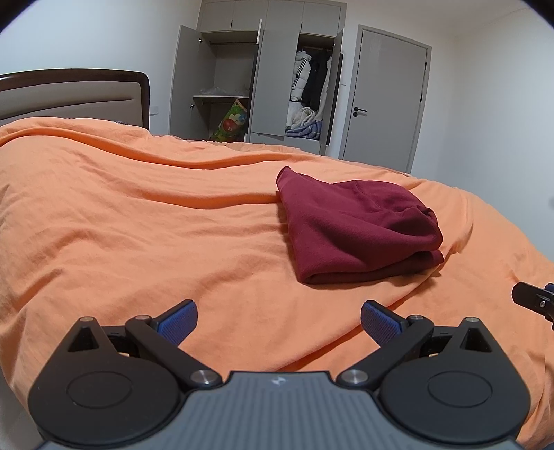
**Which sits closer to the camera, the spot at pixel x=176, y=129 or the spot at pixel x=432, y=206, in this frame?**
The closer one is the spot at pixel x=432, y=206.

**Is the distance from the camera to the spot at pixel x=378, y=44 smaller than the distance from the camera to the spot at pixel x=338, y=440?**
no

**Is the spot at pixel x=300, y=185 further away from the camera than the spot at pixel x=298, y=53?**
no

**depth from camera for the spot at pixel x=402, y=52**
It's about 2.1 m away.

